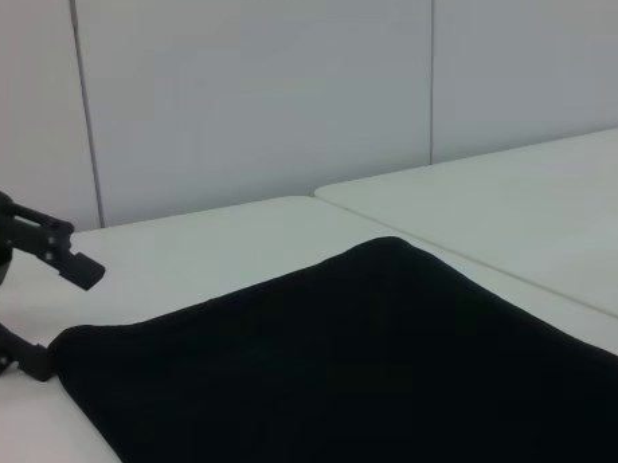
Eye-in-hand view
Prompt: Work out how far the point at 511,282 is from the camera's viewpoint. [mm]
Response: Maybe 580 millimeters.

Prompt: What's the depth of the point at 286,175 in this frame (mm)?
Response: It's 863 millimeters away.

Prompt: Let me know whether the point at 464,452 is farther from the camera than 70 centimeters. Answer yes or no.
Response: No

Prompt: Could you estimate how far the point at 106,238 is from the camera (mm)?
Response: It's 728 millimeters away.

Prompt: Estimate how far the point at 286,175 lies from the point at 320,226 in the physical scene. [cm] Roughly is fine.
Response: roughly 14 centimeters

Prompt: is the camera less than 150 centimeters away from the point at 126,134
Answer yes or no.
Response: Yes

